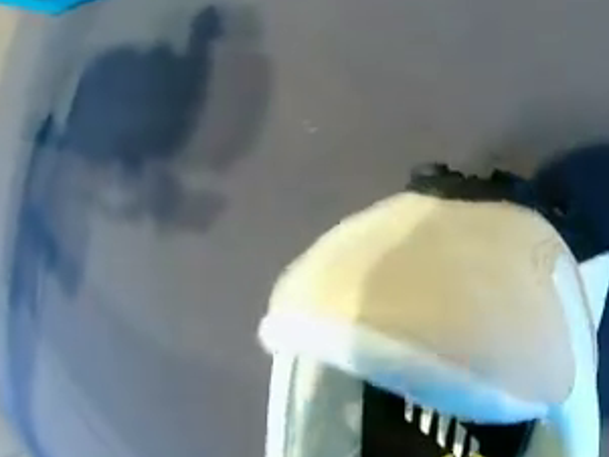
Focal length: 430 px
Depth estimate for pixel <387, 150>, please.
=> Approx. 177mm
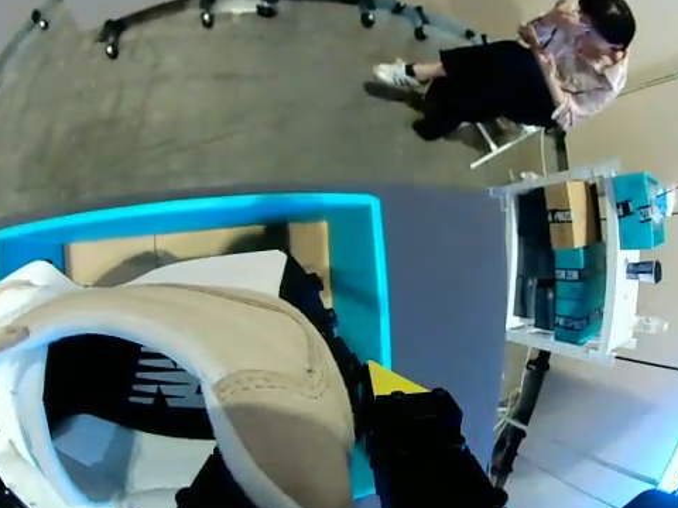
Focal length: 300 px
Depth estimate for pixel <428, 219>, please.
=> Approx. 418mm
